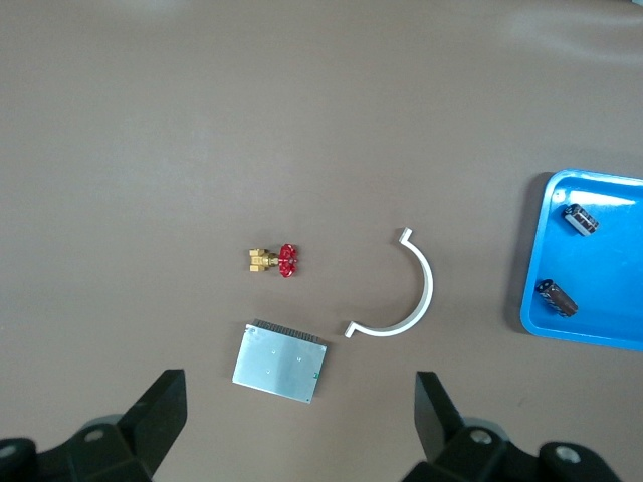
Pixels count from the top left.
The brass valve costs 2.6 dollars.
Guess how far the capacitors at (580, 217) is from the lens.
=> Roughly 58.5 centimetres
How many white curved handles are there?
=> Just one
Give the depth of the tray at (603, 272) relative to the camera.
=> Roughly 62.5 centimetres
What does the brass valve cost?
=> 2.6 dollars
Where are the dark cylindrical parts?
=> The dark cylindrical parts are in the blue tray.
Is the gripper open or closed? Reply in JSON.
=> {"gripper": "open"}
